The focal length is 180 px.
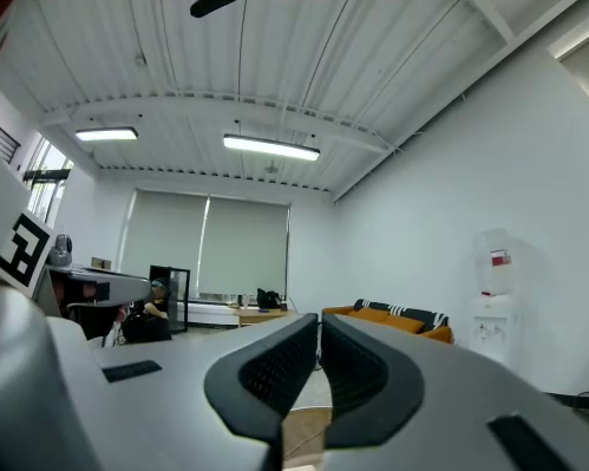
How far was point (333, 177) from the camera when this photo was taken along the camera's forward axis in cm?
326.8

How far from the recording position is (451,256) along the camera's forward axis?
1281mm

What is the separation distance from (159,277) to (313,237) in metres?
2.834

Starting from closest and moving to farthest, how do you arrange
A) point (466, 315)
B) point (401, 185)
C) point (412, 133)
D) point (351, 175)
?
1. point (466, 315)
2. point (412, 133)
3. point (401, 185)
4. point (351, 175)

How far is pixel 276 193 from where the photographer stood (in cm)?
369.1

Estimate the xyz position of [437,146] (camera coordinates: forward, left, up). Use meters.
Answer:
(1.420, -1.500, 0.954)

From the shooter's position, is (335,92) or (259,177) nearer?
(335,92)

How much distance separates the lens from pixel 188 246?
3396mm

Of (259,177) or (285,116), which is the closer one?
(285,116)

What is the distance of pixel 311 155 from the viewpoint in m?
2.096

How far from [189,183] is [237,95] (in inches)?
94.96

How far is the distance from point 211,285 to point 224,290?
27.8 centimetres

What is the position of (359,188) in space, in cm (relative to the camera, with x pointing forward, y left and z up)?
(299.4, -115.1, 85.1)

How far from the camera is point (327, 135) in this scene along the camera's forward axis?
6.320 ft

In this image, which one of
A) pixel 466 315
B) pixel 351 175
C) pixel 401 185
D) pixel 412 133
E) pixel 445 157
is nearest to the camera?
pixel 466 315

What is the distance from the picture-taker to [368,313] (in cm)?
217.2

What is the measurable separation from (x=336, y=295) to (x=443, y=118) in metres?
3.471

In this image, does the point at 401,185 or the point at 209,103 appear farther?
the point at 401,185

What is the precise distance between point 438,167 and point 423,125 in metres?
0.529

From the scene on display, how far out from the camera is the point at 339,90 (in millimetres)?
1492

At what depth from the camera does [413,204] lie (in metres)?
1.776

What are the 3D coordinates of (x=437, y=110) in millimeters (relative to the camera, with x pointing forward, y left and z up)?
(1239, -1421, 1294)

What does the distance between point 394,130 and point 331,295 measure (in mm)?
3140
